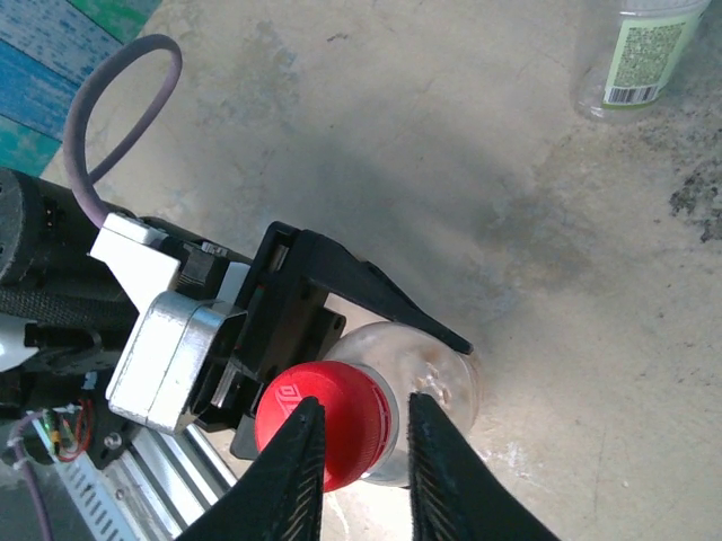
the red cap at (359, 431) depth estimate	10.2 centimeters
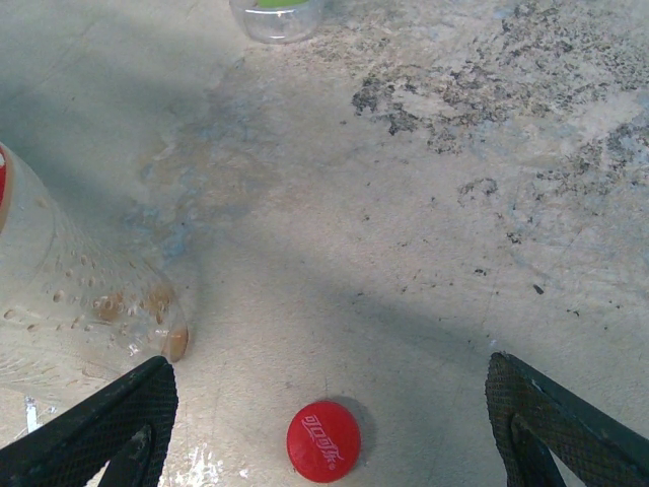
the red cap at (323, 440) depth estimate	15.5 centimeters
